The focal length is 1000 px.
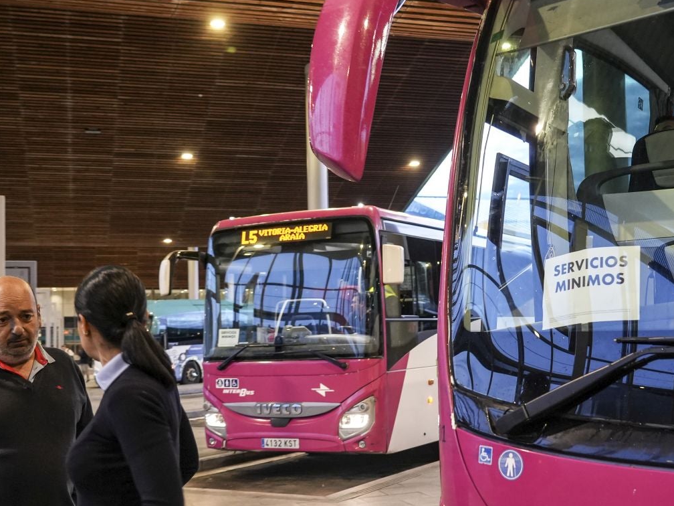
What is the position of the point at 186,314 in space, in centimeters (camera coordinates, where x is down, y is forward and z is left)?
(236, 3895, 577)

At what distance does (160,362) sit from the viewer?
8.72ft

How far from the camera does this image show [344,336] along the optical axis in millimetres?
10403

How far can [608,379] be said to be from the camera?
7.34 feet

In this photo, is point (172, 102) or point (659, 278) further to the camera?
point (172, 102)

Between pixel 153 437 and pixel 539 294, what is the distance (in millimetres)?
1036

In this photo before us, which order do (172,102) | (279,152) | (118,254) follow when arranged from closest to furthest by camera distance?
(172,102)
(279,152)
(118,254)

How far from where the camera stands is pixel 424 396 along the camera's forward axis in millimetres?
11175

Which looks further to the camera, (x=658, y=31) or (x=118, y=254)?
(x=118, y=254)

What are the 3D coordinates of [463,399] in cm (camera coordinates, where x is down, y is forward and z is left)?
(39, 266, -34)

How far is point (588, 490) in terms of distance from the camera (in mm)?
2193

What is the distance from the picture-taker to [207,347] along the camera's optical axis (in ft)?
36.8

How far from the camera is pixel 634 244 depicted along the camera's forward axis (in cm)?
244

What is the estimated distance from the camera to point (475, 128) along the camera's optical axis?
9.80 feet

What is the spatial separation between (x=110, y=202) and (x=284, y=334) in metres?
26.2

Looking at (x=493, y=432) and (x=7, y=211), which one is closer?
(x=493, y=432)

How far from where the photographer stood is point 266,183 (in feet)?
109

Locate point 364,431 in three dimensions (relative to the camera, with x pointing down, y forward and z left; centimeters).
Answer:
(181, 1015, -28)

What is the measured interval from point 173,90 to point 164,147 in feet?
17.7

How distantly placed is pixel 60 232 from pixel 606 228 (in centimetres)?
4051

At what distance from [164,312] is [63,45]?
2025 cm

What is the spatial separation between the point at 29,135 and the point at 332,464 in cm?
1802

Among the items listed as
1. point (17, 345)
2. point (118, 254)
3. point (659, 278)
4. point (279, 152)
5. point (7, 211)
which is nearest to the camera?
point (659, 278)
